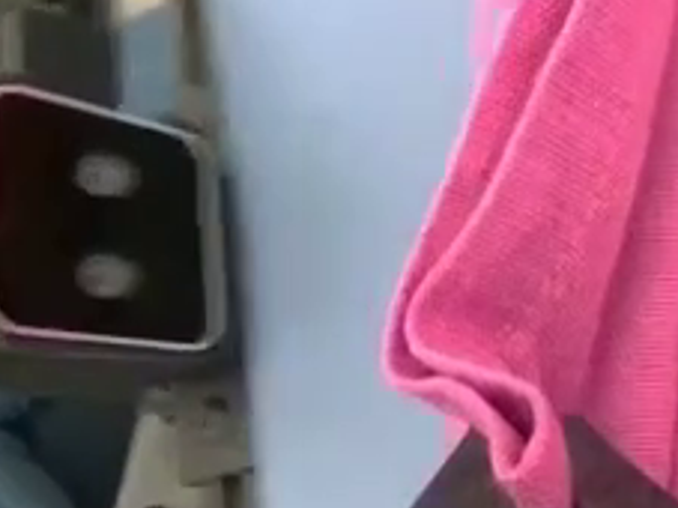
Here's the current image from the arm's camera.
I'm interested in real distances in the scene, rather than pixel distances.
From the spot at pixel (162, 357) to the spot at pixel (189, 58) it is 6.6 cm.
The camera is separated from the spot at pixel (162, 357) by 17.0 cm.
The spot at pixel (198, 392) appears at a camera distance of 18.8 cm.
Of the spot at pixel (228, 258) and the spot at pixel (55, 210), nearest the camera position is the spot at pixel (55, 210).
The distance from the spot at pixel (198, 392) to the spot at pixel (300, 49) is 6.7 cm.
